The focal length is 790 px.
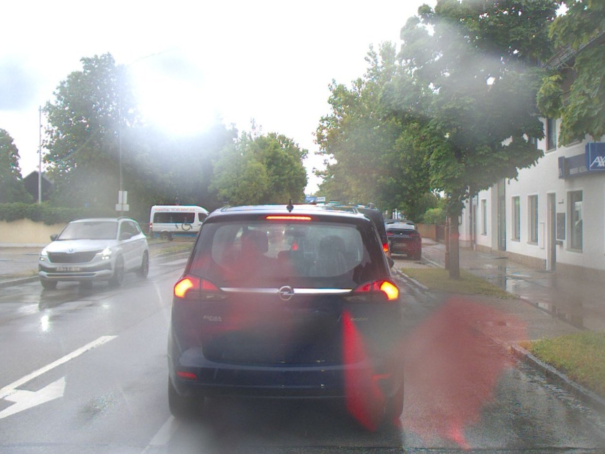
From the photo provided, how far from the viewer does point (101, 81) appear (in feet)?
156

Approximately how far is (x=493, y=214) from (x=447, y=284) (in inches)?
710

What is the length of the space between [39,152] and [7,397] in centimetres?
3807

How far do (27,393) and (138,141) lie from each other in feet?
144

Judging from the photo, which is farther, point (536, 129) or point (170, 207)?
point (170, 207)

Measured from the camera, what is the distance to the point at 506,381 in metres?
7.72

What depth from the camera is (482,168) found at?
63.1 feet

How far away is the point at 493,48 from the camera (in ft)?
61.7

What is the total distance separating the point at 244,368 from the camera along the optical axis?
18.0 ft

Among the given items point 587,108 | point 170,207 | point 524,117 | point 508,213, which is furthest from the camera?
point 170,207

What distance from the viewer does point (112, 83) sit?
47.4m

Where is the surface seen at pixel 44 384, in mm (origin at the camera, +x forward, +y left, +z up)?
(7631, 2427, -1410)

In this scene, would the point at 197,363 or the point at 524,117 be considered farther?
the point at 524,117

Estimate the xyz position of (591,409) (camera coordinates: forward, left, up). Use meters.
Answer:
(6.57, -2.44, -1.47)

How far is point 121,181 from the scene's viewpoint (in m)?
50.5

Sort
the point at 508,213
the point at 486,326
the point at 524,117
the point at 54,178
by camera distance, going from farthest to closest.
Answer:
the point at 54,178 → the point at 508,213 → the point at 524,117 → the point at 486,326

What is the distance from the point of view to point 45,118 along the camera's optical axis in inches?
1899

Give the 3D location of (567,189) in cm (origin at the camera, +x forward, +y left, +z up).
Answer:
(2272, -775, 104)

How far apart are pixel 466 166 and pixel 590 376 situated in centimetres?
1269

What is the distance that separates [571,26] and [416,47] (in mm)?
11581

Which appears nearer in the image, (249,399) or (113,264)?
(249,399)

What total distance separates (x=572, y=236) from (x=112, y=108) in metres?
32.9

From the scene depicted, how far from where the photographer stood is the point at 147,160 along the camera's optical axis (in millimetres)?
47865
